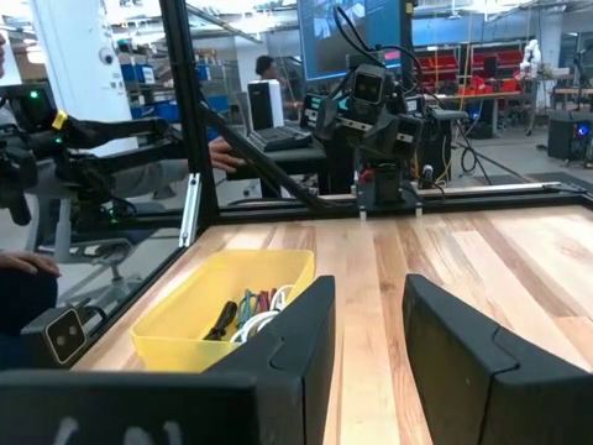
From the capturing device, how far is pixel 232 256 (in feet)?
1.652

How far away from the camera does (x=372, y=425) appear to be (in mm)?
301

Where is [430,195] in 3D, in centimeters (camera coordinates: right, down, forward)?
(28.1, -5.6, 81.7)

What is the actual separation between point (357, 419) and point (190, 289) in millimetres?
223

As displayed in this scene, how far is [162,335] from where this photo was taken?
39.0 centimetres

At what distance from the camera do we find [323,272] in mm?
569

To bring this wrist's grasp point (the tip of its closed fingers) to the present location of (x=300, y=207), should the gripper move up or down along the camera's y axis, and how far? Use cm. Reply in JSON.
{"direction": "up", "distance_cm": 5.1}

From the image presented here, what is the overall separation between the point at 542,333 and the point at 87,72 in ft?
15.000

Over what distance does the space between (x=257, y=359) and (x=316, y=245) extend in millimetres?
610

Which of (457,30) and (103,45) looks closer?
(103,45)

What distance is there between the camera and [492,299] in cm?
44.9

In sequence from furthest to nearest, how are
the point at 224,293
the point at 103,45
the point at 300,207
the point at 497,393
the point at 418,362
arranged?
the point at 103,45
the point at 300,207
the point at 224,293
the point at 418,362
the point at 497,393

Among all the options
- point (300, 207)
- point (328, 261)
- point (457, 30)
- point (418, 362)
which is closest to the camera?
point (418, 362)

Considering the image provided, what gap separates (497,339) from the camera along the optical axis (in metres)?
0.066

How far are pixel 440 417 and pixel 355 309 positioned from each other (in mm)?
394

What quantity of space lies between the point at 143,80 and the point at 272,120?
3.347 metres

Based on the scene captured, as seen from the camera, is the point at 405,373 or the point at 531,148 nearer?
the point at 405,373

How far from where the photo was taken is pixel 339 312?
46.4 cm

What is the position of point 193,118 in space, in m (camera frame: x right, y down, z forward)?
(-0.191, -0.195, 0.768)

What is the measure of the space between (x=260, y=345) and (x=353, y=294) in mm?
444

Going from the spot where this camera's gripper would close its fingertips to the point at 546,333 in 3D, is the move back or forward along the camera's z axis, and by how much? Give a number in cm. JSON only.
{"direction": "forward", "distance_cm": 27.1}

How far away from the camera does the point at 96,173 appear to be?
867 millimetres

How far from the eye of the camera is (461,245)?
23.84 inches

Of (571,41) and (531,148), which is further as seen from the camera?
(531,148)

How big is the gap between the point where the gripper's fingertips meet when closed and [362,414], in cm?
24.6

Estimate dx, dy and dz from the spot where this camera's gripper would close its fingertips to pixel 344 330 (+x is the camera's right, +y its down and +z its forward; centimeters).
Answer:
(3.1, 9.6, 31.7)

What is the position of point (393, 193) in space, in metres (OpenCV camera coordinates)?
(0.191, -0.057, 0.772)
